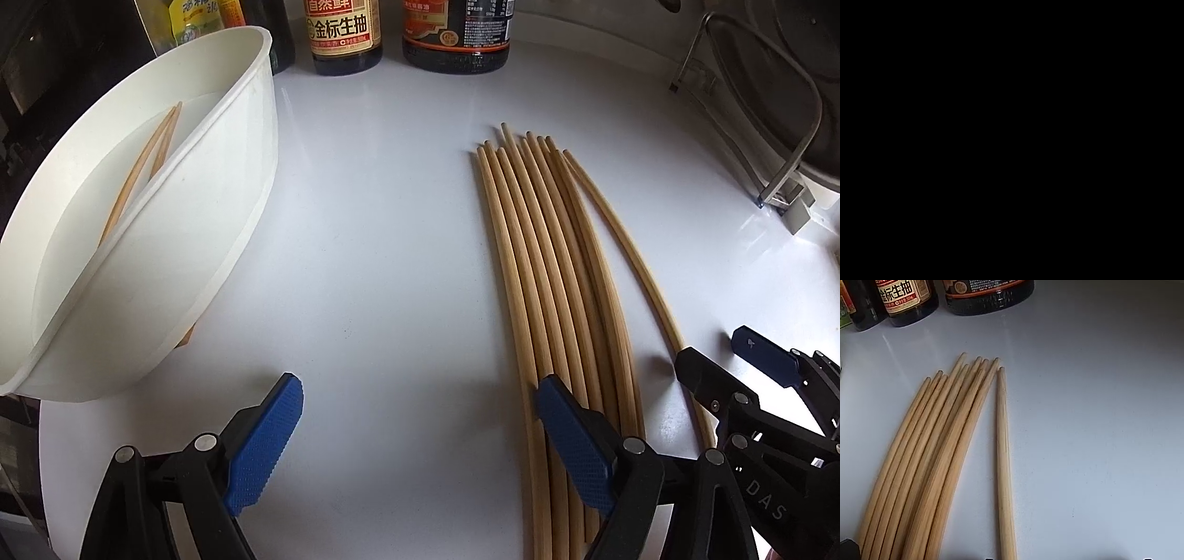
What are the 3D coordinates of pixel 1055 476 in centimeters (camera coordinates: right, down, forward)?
(2.3, 2.9, 14.6)

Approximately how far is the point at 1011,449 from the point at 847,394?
0.662 feet

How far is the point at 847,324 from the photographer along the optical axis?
444 mm

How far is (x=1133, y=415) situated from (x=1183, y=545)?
3.33 inches

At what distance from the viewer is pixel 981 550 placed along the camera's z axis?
0.127m

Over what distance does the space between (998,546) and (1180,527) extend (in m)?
0.088

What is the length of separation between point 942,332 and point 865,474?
172mm

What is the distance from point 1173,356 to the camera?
0.203m

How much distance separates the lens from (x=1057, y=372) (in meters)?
0.205

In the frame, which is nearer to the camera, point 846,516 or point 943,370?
point 846,516

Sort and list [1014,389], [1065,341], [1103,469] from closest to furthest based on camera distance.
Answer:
[1103,469] < [1014,389] < [1065,341]

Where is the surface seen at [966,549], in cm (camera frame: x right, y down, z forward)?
(-2.4, 6.0, 12.9)

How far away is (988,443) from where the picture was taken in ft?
0.562

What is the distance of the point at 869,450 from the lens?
7.66 inches

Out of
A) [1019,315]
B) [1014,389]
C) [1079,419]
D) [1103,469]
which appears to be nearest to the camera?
[1103,469]

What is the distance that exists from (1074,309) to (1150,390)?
0.138 meters

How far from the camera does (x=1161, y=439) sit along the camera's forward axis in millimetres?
150

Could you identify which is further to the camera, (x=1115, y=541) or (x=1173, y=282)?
(x=1173, y=282)

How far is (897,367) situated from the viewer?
0.267 metres

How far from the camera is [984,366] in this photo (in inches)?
8.73

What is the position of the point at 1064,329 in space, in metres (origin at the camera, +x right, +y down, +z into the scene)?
(0.043, -0.082, 0.249)

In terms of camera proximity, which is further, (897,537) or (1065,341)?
(1065,341)

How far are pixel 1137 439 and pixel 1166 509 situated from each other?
45 millimetres
